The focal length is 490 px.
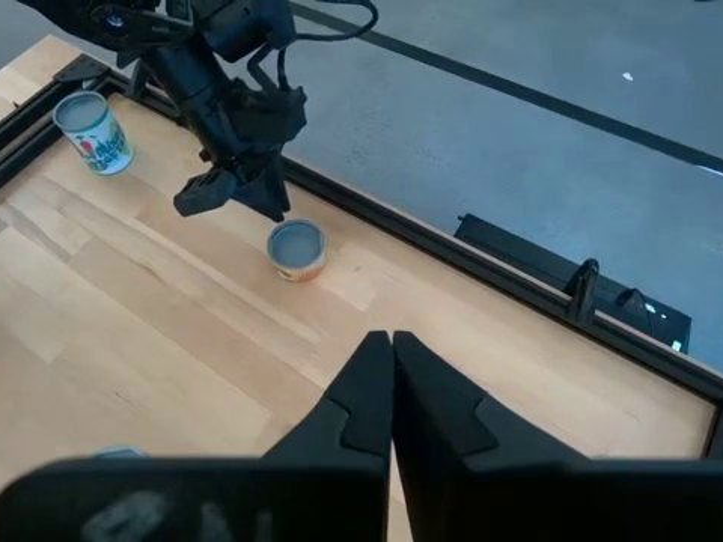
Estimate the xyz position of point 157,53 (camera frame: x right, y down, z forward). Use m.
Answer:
(-0.172, -0.183, 0.402)

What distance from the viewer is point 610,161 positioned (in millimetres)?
1701

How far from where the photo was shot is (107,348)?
20.53 inches

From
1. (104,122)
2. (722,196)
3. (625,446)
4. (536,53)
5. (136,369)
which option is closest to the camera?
(625,446)

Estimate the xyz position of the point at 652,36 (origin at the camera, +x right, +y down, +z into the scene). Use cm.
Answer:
(116.7, -93.9, 198.1)

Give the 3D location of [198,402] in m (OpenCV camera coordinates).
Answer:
(-0.168, 0.135, 0.494)

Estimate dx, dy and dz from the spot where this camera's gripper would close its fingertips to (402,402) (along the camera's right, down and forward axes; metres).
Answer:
(0.001, 0.005, -0.023)

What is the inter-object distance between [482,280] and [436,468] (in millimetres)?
498

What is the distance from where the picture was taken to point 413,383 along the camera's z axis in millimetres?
82

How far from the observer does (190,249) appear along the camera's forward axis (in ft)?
1.900

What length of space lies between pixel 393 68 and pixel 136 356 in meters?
1.705

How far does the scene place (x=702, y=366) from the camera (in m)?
0.492

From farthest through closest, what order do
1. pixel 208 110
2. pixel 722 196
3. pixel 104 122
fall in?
pixel 722 196, pixel 104 122, pixel 208 110

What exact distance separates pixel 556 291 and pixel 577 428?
0.461ft

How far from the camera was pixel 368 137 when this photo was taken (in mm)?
1763

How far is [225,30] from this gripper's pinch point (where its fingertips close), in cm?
37.9

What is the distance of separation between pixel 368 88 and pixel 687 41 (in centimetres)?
129.0

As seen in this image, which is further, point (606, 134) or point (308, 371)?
point (606, 134)

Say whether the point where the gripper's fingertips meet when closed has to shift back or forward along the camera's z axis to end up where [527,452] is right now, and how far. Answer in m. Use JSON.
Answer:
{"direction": "back", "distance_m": 0.051}

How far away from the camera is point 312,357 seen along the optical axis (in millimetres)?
516

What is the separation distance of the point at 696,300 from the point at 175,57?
157.7cm

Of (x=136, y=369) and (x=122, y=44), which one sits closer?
(x=122, y=44)

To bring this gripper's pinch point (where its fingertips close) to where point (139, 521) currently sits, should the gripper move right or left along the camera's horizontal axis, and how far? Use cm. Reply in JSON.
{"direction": "left", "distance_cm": 2.2}

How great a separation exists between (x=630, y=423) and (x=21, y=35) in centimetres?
271.6

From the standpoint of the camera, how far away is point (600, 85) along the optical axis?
73.53 inches

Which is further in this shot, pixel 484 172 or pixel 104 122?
pixel 484 172

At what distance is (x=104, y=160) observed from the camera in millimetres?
611
